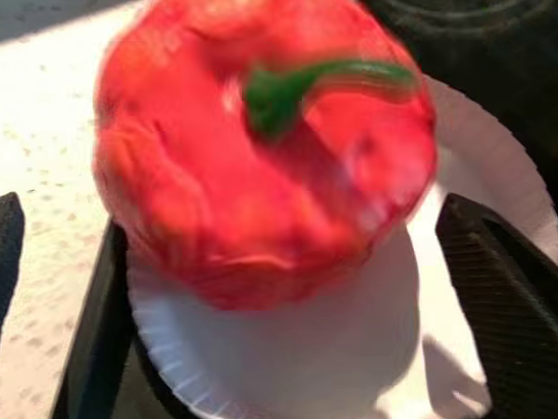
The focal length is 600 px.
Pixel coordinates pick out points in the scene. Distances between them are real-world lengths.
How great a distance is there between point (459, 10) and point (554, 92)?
0.042 meters

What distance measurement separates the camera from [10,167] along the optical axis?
21.1 cm

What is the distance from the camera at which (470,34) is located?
0.217 meters

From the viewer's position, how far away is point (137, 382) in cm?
16.5

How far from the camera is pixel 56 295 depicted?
0.624ft

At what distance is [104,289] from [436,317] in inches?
3.68

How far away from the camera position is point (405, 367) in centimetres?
16.3

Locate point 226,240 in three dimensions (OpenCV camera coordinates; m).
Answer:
(-0.011, 0.006, 0.117)

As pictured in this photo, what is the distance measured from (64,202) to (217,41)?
0.106m

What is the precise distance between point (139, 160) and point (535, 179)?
0.364ft

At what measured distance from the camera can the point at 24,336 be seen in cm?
18.5

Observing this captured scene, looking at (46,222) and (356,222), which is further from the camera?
(46,222)

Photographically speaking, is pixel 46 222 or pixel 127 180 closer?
pixel 127 180

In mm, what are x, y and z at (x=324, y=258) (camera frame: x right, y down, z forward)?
(8, 9, 121)

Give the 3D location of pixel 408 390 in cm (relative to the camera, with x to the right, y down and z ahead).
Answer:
(3.2, 4.6, 16.1)

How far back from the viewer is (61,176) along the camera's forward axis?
210 millimetres

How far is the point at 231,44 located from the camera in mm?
127

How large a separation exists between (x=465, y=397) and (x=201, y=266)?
0.265ft

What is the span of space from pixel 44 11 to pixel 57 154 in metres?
0.072

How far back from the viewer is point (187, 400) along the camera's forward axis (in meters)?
0.156
